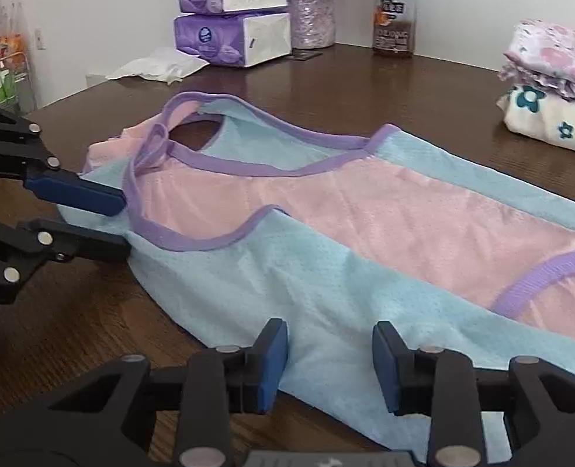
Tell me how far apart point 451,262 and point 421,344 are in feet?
0.208

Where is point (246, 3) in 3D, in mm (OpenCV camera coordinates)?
(-56, -284, 489)

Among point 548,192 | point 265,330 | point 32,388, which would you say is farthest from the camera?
point 548,192

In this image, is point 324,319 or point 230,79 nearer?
point 324,319

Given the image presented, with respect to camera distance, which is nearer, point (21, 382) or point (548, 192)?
point (21, 382)

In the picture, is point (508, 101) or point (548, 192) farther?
point (508, 101)

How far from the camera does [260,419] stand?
148 mm

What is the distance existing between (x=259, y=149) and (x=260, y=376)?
243mm

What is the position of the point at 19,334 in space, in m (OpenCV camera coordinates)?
(-0.134, 0.050, 0.183)

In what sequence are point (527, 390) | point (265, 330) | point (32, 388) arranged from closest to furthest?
point (527, 390), point (265, 330), point (32, 388)

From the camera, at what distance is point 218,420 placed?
69 mm

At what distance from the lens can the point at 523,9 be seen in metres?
0.483

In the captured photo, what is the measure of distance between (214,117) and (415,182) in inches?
7.74

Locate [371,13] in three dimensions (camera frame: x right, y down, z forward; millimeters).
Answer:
(127, -349, 619)

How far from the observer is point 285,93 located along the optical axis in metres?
0.449

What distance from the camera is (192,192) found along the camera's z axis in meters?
0.274

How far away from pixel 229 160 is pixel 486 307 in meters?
0.195

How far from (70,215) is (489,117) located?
1.229 feet

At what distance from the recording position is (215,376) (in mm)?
84

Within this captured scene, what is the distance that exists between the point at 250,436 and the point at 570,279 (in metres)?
0.171

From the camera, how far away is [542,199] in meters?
0.246

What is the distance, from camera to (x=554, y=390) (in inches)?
2.83

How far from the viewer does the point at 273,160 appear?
306 millimetres
